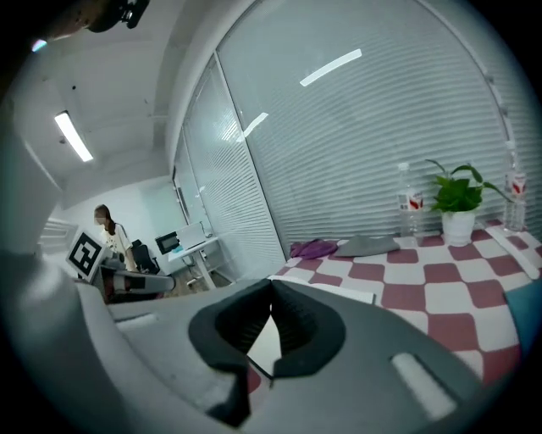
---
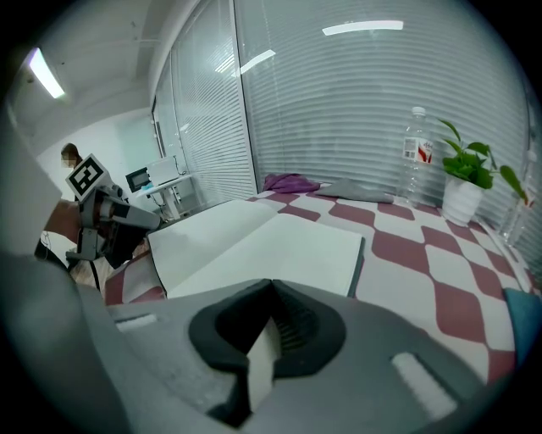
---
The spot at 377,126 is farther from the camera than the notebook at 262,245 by 0.089m.
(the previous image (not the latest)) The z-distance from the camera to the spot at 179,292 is 1.788m.
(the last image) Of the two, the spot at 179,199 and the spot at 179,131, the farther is the spot at 179,199.
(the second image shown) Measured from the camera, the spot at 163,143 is 1.617m away.
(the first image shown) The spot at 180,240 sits 1.268m from the camera.
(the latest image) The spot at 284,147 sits 0.486m from the camera.
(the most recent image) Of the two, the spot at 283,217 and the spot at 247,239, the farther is the spot at 283,217.
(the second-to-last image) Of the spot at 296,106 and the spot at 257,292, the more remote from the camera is the spot at 296,106.
